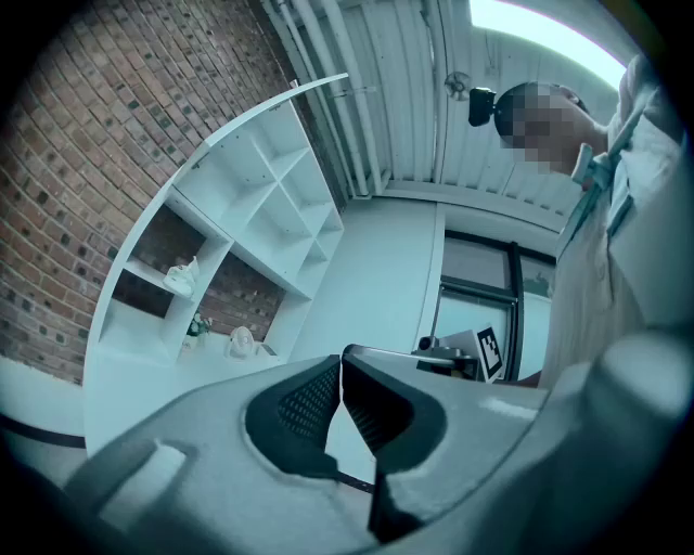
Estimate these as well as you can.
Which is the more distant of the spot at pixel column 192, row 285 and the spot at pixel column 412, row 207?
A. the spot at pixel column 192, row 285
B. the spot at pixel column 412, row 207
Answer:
B. the spot at pixel column 412, row 207
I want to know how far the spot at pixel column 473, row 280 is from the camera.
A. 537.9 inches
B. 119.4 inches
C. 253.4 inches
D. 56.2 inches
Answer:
D. 56.2 inches
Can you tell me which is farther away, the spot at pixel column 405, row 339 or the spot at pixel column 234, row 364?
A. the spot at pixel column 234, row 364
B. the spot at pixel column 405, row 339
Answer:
B. the spot at pixel column 405, row 339
